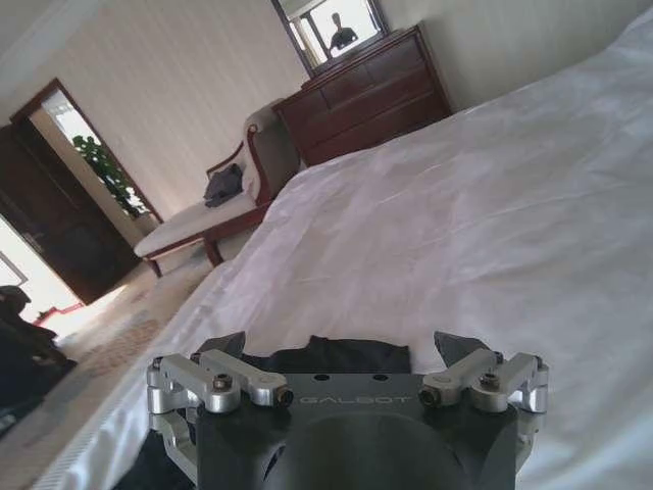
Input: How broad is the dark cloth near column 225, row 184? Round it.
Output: 40 centimetres
